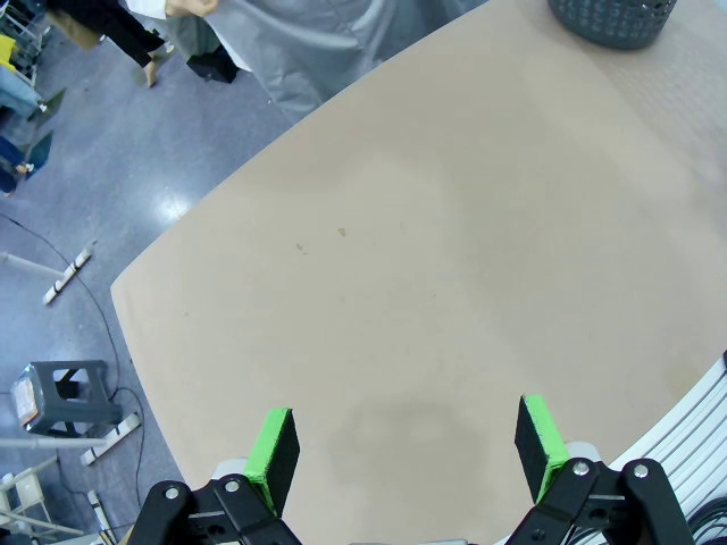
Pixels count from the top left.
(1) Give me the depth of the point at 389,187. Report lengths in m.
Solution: Around 0.492 metres.
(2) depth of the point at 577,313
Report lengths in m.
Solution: Somewhere near 0.398 metres.
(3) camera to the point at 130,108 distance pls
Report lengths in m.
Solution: About 2.059 metres from the camera.
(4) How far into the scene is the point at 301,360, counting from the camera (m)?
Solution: 0.472 metres from the camera.
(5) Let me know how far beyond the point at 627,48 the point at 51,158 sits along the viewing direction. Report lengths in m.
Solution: About 1.820 metres.
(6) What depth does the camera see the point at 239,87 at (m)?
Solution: Approximately 1.820 metres.
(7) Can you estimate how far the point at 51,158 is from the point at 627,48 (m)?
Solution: Straight line: 3.225 metres.
